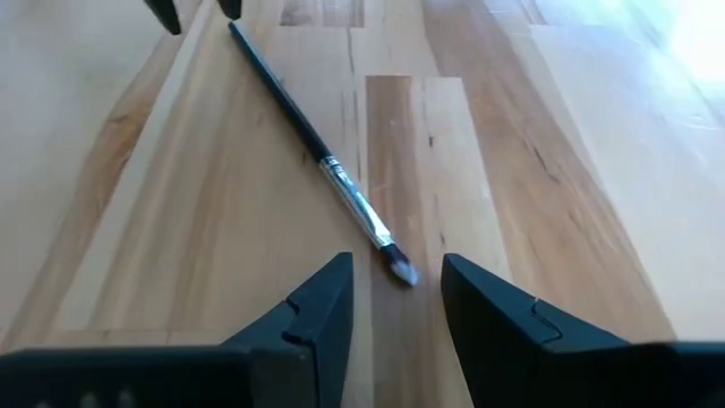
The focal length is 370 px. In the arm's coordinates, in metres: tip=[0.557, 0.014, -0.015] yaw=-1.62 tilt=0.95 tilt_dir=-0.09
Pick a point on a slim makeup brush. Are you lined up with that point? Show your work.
Slim makeup brush: at (323, 164)
Going straight down, the gripper lands at: (404, 267)
Offset right in the picture ≈ -0.027 m
Offset up in the picture ≈ 0.036 m
Picture right, in the arm's axes = (cos(yaw), sin(yaw)) = (cos(-1.62), sin(-1.62)) = (-0.049, -0.999)
Picture up, in the arm's axes = (-sin(yaw), cos(yaw)) = (0.999, -0.049)
Move = offset right × picture right + offset up × picture up = -0.027 × (-0.049, -0.999) + 0.036 × (0.999, -0.049) = (0.037, 0.025) m
New position = tip + move = (0.557, 0.014) + (0.037, 0.025) = (0.594, 0.039) m
Length of the move = √(0.037² + 0.025²) = 0.045 m
Lined up (within 0.02 m)? 0.045 ≥ 0.02, so no
